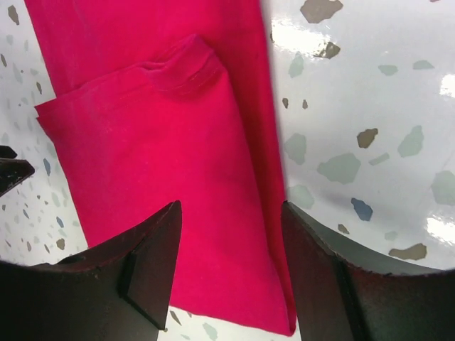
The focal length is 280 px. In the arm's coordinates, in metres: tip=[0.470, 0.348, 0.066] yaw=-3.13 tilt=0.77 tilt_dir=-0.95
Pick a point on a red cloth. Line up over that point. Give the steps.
Red cloth: at (147, 134)
Going straight down, the gripper lands at: (261, 187)
Offset right in the image ≈ -0.090 m
Offset up in the image ≈ 0.030 m
Image right, in the arm's axes = (cos(yaw), sin(yaw)) = (cos(-3.13), sin(-3.13)) = (-1.000, -0.012)
Image up, in the arm's axes = (-sin(yaw), cos(yaw)) = (0.012, -1.000)
Move = offset right * image right + offset up * image up = -0.090 * (-1.000, -0.012) + 0.030 * (0.012, -1.000) = (0.090, -0.029) m
New position = tip + move = (0.470, 0.348) + (0.090, -0.029) = (0.560, 0.319) m
Length of the move = sqrt(0.090^2 + (-0.029)^2) = 0.095 m
Lined up before moving (within 0.02 m)? 0.095 >= 0.02, so no
